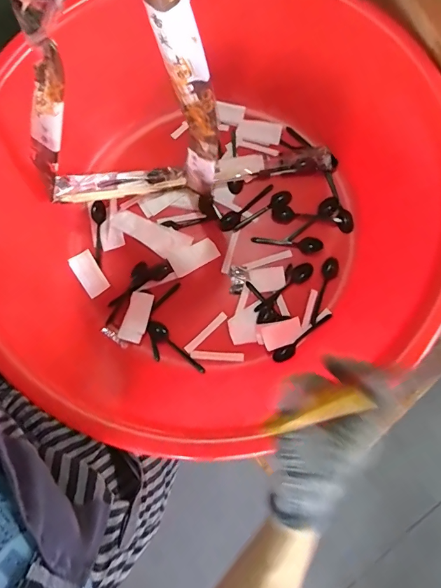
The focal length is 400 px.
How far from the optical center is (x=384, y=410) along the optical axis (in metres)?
0.672

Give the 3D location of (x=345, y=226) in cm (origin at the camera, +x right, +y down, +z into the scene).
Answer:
(22.9, -12.5, 72.0)

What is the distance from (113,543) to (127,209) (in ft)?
1.701

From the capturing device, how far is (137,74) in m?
0.711

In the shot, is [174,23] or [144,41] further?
[144,41]

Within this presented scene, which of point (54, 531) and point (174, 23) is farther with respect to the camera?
point (174, 23)

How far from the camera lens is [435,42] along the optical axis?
0.511 metres

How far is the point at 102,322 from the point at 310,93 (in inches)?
21.47

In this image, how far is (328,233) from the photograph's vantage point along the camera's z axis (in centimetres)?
71.2

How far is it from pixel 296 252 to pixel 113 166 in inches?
15.05

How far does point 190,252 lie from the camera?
0.714 meters

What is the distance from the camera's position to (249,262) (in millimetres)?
706

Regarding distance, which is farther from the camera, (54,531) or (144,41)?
(144,41)

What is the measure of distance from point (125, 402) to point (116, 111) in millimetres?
519

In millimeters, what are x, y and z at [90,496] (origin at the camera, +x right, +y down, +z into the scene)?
(-99, 153, 314)

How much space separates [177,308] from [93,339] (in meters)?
0.159

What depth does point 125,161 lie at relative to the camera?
76.5cm

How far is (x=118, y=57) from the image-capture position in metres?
0.686

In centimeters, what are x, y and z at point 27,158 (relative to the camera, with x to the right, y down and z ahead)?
(-33.2, -23.4, 68.5)

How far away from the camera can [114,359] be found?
700mm

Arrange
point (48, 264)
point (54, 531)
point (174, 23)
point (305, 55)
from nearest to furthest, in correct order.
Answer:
point (54, 531), point (174, 23), point (305, 55), point (48, 264)

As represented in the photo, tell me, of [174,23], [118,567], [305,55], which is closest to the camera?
[174,23]

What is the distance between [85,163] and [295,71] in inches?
15.95
